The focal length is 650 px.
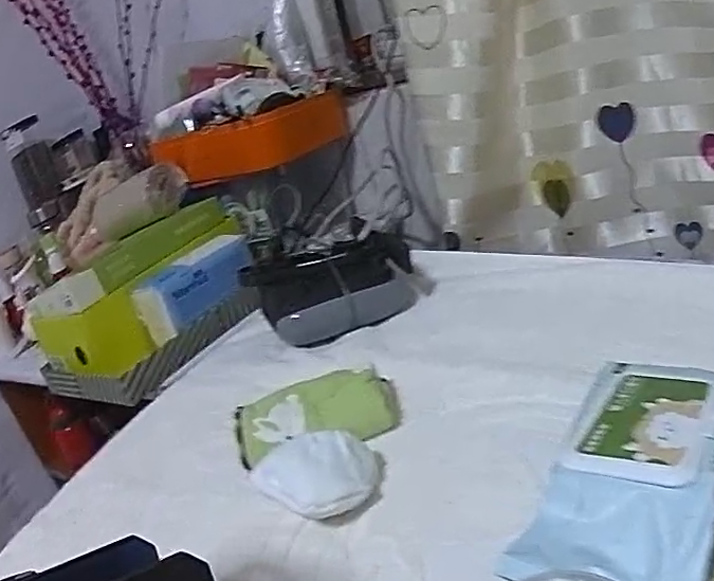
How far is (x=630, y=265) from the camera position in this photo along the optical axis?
22.63 inches

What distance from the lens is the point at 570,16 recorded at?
0.659 m

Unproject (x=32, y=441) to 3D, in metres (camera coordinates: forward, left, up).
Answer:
(1.211, 0.686, -0.262)

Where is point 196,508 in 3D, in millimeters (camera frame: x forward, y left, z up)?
(434, 118, -146)

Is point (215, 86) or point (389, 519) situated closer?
point (389, 519)

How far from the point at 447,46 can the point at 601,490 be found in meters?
0.575

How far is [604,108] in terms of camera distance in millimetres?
682

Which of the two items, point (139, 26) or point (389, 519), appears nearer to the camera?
point (389, 519)

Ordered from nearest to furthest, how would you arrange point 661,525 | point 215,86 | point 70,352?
point 661,525 → point 70,352 → point 215,86

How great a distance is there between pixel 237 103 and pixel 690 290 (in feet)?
2.147

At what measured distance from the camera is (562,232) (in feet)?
2.484

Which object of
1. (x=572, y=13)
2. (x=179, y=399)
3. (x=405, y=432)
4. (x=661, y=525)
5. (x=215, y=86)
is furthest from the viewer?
(x=215, y=86)

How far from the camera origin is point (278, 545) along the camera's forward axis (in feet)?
1.212

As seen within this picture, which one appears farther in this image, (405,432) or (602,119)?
(602,119)

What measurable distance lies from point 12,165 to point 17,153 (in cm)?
2.5

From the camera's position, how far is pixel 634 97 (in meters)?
0.664

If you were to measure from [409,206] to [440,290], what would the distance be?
34.1cm

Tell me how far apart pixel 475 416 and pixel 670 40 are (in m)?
0.496

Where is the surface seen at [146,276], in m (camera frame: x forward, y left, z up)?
(0.738, 0.246, 0.026)

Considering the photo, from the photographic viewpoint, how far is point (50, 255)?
993 millimetres

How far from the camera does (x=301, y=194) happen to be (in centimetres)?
97.6

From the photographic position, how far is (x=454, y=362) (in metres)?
0.503

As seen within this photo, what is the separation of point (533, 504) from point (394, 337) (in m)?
0.261
